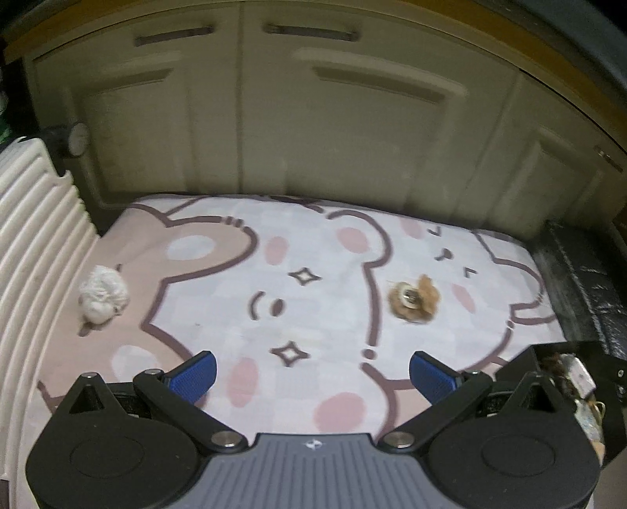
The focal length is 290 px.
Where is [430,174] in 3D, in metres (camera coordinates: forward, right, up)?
(0.387, 0.176, 0.165)

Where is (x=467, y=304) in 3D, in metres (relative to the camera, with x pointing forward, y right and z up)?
(0.353, 0.207, -0.027)

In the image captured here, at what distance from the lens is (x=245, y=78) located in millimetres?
283

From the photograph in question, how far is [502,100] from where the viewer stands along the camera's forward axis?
26.9 centimetres

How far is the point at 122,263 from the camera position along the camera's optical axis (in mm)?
329

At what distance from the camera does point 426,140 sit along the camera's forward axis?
343mm

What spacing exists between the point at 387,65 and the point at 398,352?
331mm

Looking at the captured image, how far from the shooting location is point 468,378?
0.092 metres

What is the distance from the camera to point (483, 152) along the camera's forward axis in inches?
13.53

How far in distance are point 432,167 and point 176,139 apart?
0.372 meters

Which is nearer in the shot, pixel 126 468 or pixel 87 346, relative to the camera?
pixel 126 468

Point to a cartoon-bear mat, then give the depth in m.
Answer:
[314,251], 0.370 m

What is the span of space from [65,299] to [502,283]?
2.101 feet

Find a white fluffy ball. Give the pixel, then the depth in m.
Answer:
(103,292), 0.257 m

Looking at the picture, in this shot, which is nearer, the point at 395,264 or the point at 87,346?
the point at 87,346

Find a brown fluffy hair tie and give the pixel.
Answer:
(412, 300)

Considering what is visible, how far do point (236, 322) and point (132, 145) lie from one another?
1.049ft

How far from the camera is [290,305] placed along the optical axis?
318 millimetres

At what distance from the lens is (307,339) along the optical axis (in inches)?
11.61

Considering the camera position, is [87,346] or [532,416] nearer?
[532,416]
